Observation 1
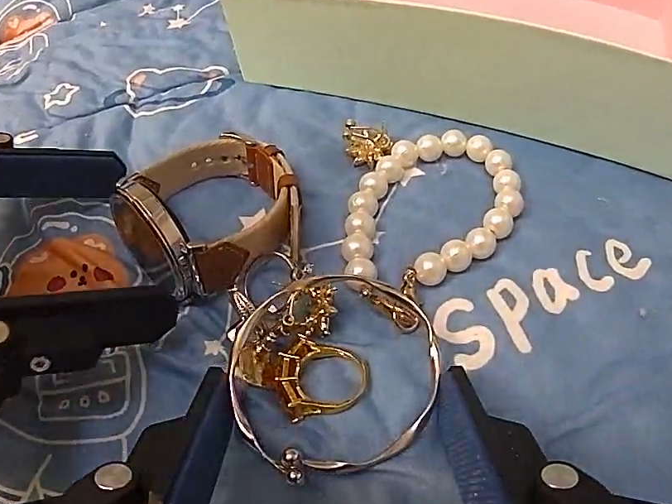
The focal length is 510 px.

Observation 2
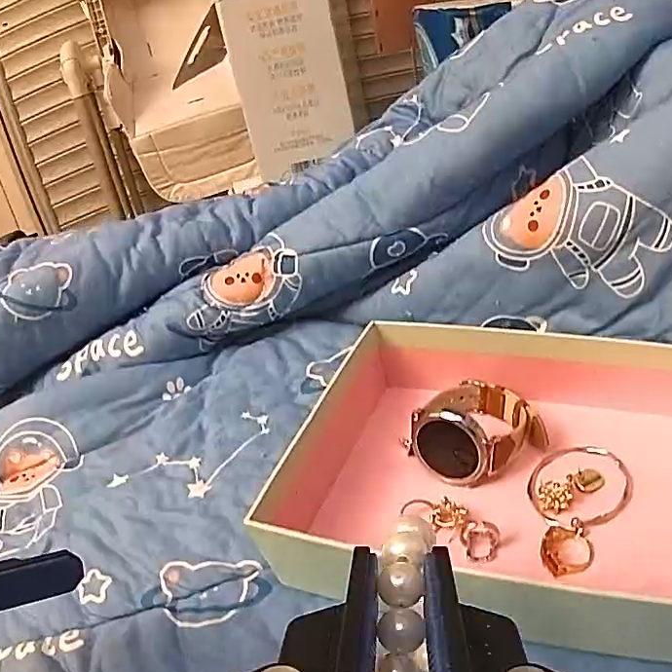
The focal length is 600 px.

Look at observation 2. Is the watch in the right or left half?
right

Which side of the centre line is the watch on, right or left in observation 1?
left

